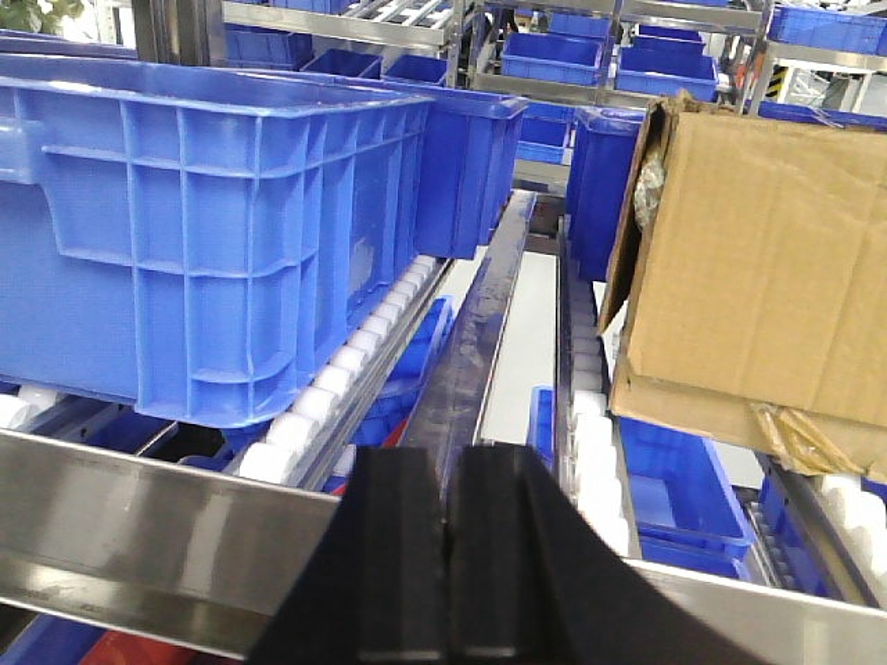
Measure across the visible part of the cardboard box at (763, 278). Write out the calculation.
True size ≈ 19.5 cm
Edges: (734, 444), (792, 122)
Size in the image = √((792 - 734)² + (444 - 122)²) = 327 px
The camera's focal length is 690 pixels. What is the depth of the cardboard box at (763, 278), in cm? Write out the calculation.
Distance from the camera = focal length · true size / size in the image = 690 · 19.5 / 327 = 41.1 cm
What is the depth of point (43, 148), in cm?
32.7
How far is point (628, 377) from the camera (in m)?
0.45
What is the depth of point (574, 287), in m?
0.75
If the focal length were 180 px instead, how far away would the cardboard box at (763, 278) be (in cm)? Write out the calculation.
Distance from the camera = focal length · true size / size in the image = 180 · 19.5 / 327 = 10.7 cm
